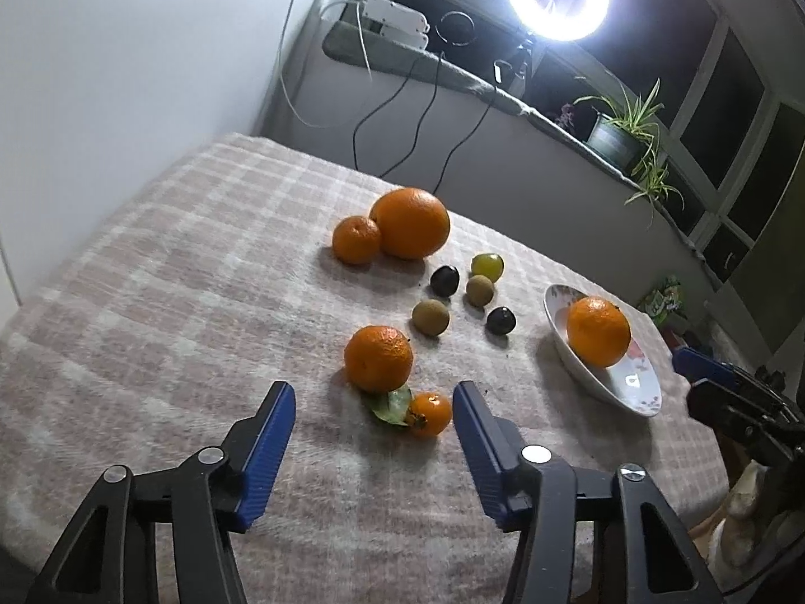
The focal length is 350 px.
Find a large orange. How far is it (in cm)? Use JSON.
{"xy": [413, 221], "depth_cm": 28.0}
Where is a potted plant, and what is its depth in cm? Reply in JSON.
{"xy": [622, 137], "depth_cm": 63.0}
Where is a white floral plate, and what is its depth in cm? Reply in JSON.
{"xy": [628, 383], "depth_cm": 29.4}
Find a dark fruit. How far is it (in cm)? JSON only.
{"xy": [500, 319], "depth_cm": 27.8}
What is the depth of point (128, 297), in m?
0.165
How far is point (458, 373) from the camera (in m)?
0.226
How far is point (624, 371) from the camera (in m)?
0.307
